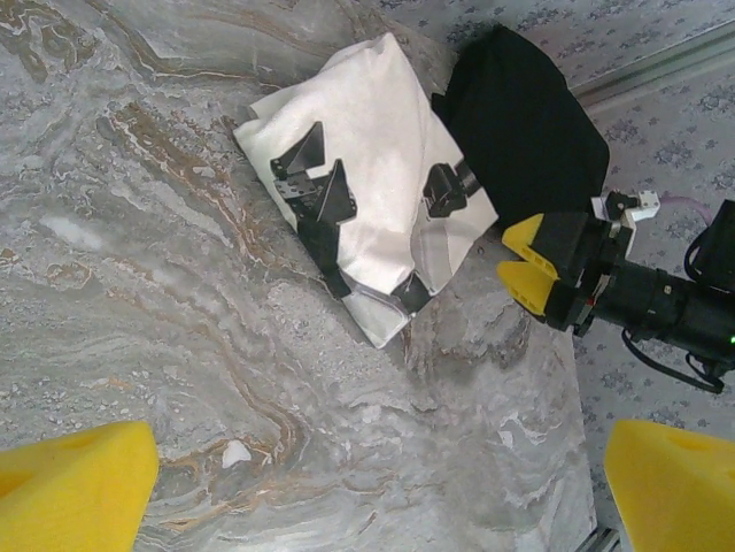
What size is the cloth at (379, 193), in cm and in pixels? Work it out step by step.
Physical size ≈ 21.0 cm
Edges: (309, 79), (438, 290)
Apparent size = √((438 - 309)² + (290 - 79)²) = 247 px
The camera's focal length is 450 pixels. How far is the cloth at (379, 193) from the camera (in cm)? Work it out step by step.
Distance = focal length · physical size / apparent size = 450 · 21.0 / 247 = 38.3 cm
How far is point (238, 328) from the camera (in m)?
0.330
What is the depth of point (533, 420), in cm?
60.5
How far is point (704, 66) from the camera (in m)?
0.637
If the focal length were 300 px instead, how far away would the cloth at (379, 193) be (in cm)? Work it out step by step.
Distance = focal length · physical size / apparent size = 300 · 21.0 / 247 = 25.5 cm
